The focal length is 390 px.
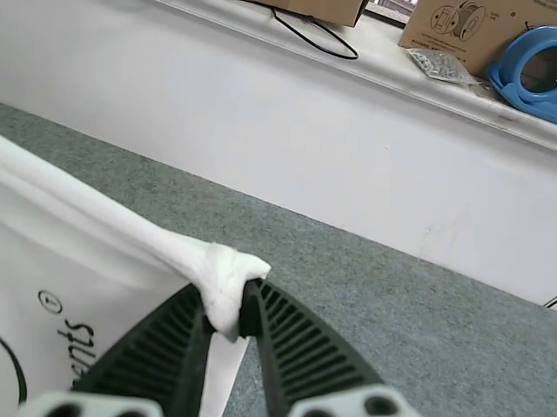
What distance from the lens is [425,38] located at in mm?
449

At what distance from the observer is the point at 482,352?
1.604 feet

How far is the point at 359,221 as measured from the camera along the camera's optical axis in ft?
2.034

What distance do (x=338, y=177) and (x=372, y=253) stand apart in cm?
12.0

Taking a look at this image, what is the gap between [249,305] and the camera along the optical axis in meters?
0.115

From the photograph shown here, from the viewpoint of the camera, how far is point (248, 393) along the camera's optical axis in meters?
0.381

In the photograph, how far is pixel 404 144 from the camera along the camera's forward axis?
0.525m

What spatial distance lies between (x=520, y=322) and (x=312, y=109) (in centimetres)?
40.6

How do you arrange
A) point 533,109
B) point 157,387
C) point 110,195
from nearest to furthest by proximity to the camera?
point 157,387 → point 533,109 → point 110,195

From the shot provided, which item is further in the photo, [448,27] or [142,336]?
[448,27]

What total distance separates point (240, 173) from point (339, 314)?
0.260 meters

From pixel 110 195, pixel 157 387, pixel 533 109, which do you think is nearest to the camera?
pixel 157 387

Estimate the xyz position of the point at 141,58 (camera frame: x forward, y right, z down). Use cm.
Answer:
(52.9, -17.5, -19.4)

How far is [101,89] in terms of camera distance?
0.570 metres

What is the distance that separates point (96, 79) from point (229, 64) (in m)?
0.203

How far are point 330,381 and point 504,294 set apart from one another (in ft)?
1.961

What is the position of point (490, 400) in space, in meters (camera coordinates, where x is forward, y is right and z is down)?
(0.443, 0.244, 0.220)

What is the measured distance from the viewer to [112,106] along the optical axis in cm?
58.4

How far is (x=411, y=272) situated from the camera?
0.560m

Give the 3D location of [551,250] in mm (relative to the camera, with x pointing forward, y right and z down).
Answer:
(576, 405, 68)

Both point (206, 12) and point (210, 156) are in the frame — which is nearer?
point (206, 12)

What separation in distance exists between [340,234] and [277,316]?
0.486 meters

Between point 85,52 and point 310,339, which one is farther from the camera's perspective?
point 85,52
